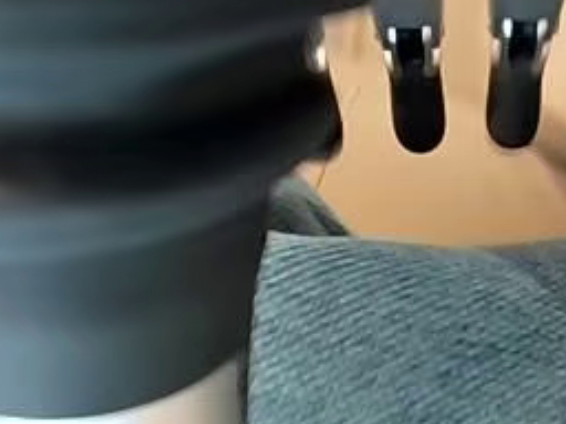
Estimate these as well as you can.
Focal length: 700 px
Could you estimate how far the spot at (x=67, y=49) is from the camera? 49 millimetres
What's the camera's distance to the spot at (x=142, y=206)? 57 millimetres
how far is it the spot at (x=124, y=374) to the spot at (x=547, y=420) 98 millimetres
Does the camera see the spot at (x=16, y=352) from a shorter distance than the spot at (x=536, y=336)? yes
